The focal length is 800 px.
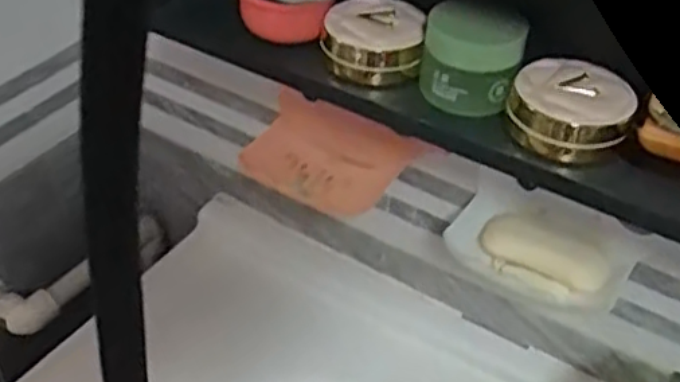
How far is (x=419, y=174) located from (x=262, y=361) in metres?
0.235

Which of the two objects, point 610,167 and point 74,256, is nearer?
point 610,167

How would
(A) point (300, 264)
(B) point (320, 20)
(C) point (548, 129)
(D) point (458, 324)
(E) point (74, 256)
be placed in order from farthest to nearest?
(E) point (74, 256) > (A) point (300, 264) > (D) point (458, 324) > (B) point (320, 20) > (C) point (548, 129)

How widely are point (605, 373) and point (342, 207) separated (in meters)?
0.262

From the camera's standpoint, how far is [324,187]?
2.288 feet

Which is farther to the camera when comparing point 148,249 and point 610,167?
point 148,249

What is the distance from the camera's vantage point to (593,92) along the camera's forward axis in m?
0.483

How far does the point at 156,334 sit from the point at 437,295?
0.909 feet

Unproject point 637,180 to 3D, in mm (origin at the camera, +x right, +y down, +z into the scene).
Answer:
(181, -6, 489)

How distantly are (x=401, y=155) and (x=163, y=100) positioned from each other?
300mm

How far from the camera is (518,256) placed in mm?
607

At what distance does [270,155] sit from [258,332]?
0.183 metres

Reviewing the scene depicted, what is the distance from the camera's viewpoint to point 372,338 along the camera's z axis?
75.0 cm

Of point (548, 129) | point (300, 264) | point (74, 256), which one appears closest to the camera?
point (548, 129)

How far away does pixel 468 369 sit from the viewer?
71.6 cm

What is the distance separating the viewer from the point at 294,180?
2.332 feet

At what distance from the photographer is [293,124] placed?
715 mm

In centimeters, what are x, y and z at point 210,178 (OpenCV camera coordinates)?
(-14.1, -1.4, 87.3)

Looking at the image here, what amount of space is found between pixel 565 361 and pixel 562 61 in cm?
30.8

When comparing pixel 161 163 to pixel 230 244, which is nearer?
pixel 230 244

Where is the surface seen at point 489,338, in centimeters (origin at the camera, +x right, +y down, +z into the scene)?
(13.6, 13.4, 73.0)

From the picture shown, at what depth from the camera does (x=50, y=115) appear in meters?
0.857

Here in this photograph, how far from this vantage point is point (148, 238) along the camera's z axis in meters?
0.980
